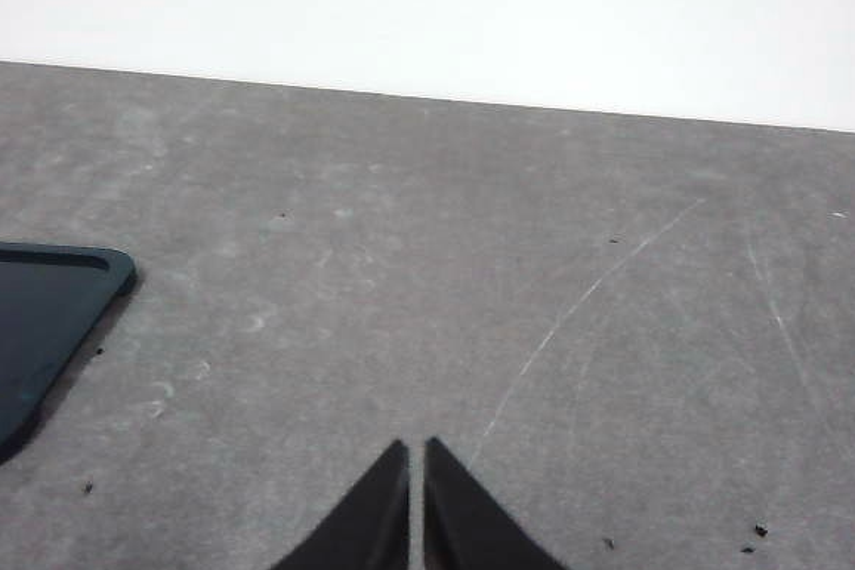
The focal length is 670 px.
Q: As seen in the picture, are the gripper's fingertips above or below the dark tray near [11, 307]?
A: below
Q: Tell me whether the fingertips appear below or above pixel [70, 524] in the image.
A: above
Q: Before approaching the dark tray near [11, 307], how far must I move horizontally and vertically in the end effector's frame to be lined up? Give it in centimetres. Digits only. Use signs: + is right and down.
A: [-20.0, 5.1]
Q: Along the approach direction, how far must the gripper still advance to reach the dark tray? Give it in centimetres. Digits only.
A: 20.6
